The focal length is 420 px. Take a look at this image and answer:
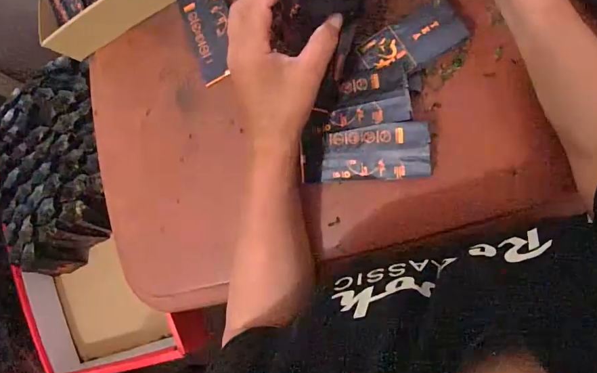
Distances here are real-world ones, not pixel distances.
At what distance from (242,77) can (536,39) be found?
25.3 cm

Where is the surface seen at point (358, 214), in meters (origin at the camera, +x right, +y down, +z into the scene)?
(0.061, 0.028, 0.420)

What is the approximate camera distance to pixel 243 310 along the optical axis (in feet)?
1.28

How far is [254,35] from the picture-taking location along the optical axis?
1.056 feet

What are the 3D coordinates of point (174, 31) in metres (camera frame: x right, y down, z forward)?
(-0.165, -0.198, 0.496)

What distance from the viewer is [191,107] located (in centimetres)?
48.4

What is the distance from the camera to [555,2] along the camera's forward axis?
0.883ft

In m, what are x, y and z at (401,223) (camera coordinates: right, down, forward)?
(0.104, 0.038, 0.413)

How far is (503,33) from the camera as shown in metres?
0.38

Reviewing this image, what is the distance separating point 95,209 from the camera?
0.58 m

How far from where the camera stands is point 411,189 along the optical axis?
15.99 inches

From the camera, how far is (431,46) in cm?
38.2

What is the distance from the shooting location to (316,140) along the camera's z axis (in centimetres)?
42.4
